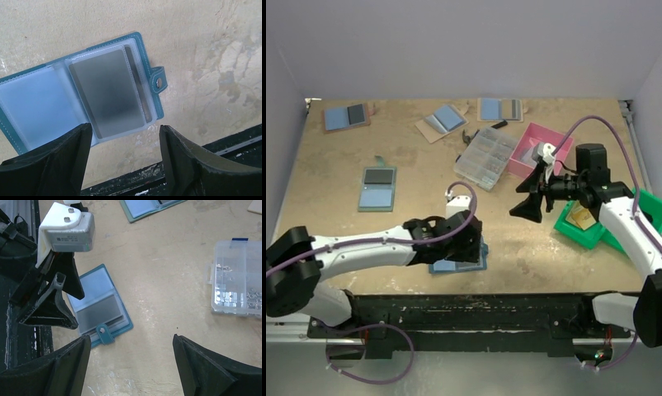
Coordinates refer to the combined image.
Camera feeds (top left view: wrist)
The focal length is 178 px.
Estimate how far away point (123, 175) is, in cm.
23.3
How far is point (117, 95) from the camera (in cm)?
18.2
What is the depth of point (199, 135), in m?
0.247
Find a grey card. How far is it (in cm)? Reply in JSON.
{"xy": [108, 94], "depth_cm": 18.0}
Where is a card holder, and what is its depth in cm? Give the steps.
Location: (40, 102)
Edges: (0, 128), (164, 72)
Span in the image = sqrt((164 - 0)^2 + (128 - 72)^2) = 173 px
Actual span ≈ 16.0 cm
Distance from the camera = focal length * actual span / span in the image = 178 * 16.0 / 173 = 16.5 cm
